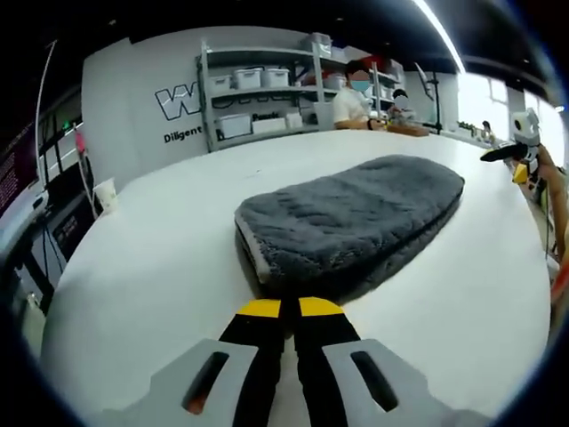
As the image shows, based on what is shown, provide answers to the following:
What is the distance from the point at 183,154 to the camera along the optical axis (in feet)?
7.055

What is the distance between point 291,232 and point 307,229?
14 mm

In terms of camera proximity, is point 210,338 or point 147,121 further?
point 147,121

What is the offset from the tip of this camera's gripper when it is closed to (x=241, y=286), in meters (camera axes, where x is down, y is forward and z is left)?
(0.010, 0.019, 0.036)

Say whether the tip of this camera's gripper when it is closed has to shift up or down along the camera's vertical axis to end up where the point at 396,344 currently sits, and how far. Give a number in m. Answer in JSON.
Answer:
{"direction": "down", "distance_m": 0.031}

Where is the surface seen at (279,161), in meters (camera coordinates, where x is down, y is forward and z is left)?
(-0.142, 0.500, 0.023)

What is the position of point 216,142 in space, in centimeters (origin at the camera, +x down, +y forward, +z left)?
(-77.9, 186.1, 78.5)

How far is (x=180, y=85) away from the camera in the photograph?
1.747 m

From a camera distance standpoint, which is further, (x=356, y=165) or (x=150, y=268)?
(x=356, y=165)

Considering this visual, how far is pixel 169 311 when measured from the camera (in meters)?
0.119

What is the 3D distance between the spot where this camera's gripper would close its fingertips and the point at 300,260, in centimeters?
2.6

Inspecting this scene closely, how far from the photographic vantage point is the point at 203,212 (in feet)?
0.909

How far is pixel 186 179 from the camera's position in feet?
1.593

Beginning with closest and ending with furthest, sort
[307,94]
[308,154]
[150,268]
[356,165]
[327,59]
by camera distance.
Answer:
[150,268]
[356,165]
[308,154]
[327,59]
[307,94]

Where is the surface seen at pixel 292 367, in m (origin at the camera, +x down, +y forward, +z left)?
(0.087, 0.080, -0.003)

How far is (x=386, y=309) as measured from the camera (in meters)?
0.107

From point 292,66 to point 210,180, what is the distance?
3.105 meters

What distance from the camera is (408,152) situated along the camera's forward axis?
1.708ft

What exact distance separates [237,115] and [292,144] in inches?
65.63

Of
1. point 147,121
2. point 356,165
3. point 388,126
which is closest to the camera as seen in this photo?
point 356,165

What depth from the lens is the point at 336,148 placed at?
2.012 feet

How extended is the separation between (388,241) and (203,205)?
11.15 inches

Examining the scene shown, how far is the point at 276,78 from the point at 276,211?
7.651ft

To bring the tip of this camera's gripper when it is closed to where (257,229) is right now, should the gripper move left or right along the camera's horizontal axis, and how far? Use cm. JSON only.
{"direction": "left", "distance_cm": 2.2}

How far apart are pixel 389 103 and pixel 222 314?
180.92 inches

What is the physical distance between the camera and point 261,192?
31.3cm

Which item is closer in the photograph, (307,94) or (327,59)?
(327,59)
